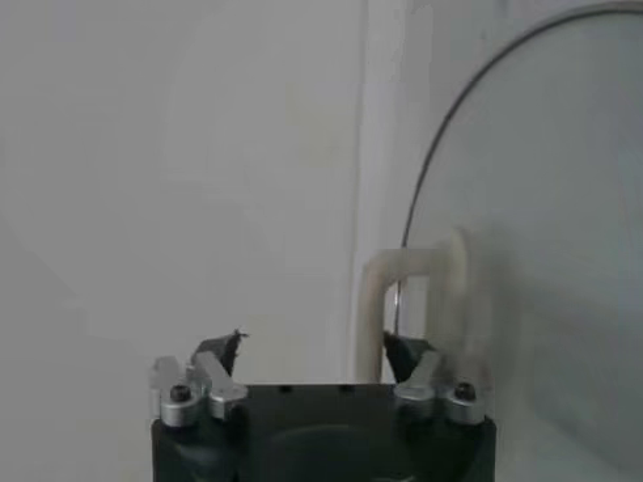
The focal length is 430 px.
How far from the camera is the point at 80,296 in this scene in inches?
19.48

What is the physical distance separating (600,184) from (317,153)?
414 mm

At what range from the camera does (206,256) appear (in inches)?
20.71

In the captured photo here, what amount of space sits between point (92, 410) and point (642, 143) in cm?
57.4

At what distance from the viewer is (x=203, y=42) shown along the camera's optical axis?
20.63 inches

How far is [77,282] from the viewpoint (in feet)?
1.62

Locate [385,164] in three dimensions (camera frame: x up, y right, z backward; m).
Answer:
(0.075, 0.062, -0.432)

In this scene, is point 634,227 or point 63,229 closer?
point 634,227

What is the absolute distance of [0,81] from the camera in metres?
0.47

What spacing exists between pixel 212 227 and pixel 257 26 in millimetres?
251

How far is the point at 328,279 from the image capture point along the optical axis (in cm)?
56.2

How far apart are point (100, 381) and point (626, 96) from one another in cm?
55.7

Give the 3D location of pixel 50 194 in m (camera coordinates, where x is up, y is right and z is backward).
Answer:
(0.055, -0.321, -0.484)

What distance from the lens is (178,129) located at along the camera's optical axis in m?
0.52

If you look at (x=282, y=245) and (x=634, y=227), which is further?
(x=282, y=245)

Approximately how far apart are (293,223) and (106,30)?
324 mm

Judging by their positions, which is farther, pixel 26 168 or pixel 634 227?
pixel 26 168

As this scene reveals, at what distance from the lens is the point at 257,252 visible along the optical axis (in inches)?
21.25

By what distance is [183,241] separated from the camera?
1.704ft

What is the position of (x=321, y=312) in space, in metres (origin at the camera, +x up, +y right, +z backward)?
(-0.093, -0.001, -0.563)

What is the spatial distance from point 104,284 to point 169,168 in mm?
162
